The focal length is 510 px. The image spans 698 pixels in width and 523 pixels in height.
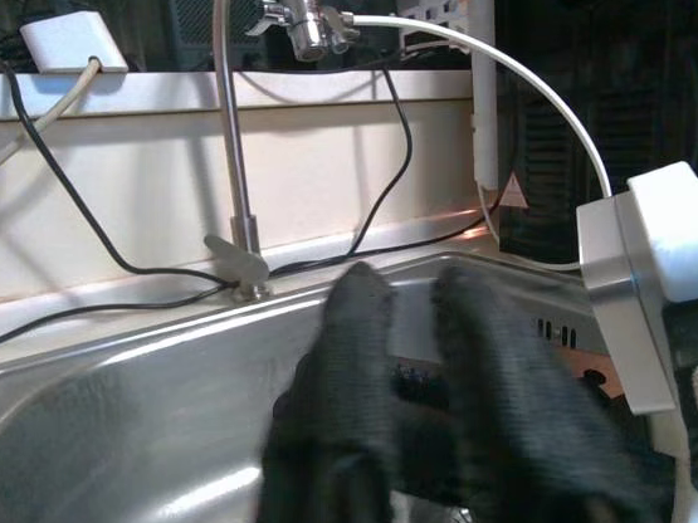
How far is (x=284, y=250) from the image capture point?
0.629m

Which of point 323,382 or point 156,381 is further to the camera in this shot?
point 156,381

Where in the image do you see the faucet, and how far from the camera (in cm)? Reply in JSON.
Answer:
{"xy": [230, 145], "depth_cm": 50.9}

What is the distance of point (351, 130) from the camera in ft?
2.121

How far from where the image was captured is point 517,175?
56.4 centimetres

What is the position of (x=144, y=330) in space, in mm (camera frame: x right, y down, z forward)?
(-194, 65, 488)

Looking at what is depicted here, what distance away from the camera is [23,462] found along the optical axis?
39.2 cm

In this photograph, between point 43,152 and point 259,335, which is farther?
point 259,335

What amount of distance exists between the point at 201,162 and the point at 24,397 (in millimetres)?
281

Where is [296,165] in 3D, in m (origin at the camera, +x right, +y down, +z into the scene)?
(-0.064, -0.117, 0.621)

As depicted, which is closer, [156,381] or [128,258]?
[156,381]

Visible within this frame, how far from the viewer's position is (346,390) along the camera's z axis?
2.48 inches

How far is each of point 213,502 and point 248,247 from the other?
0.254 m

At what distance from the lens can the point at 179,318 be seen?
1.736 ft

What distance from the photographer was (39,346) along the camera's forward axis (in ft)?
1.570

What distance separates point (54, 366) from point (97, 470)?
0.098m

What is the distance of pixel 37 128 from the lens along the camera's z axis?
411mm

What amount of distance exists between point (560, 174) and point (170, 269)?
0.411 m
